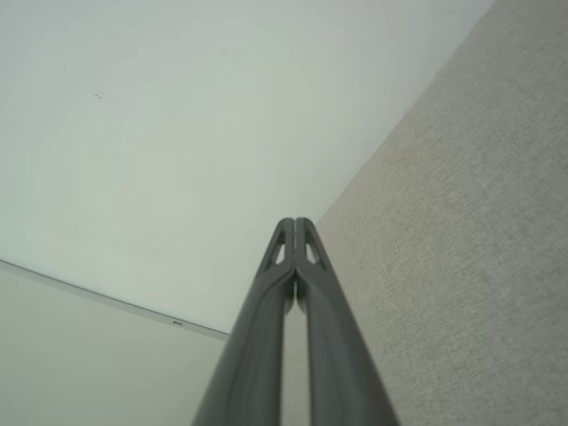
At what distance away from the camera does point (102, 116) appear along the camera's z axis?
0.649 meters

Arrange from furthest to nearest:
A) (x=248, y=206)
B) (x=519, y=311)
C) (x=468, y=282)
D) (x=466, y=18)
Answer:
(x=248, y=206) → (x=466, y=18) → (x=468, y=282) → (x=519, y=311)

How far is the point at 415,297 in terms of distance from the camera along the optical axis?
22.8 centimetres

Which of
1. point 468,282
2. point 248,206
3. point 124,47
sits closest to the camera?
point 468,282

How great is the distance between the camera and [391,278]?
264mm

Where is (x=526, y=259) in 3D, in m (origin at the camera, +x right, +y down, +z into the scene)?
(0.143, 0.027, 0.162)

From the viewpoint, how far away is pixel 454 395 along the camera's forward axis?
0.566ft

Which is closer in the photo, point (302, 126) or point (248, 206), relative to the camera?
point (302, 126)

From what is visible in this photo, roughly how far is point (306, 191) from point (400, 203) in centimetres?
43.4

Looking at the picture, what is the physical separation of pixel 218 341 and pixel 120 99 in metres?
0.892

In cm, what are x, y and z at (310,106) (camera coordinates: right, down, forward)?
(5.5, -22.3, 59.9)

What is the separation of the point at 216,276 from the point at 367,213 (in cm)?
72.4

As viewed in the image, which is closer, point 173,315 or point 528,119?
point 528,119

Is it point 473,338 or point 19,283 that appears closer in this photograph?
point 473,338

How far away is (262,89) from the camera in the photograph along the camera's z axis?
589 millimetres

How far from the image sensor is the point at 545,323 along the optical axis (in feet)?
0.467

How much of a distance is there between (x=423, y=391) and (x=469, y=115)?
9.16 inches

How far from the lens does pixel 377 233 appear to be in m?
0.314

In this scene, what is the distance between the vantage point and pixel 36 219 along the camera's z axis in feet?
2.823

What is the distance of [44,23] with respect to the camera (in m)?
0.531

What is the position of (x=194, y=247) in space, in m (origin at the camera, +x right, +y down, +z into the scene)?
(-0.271, 0.103, 0.888)

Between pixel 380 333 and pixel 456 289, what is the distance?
0.082 metres

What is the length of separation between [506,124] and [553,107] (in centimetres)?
3.3
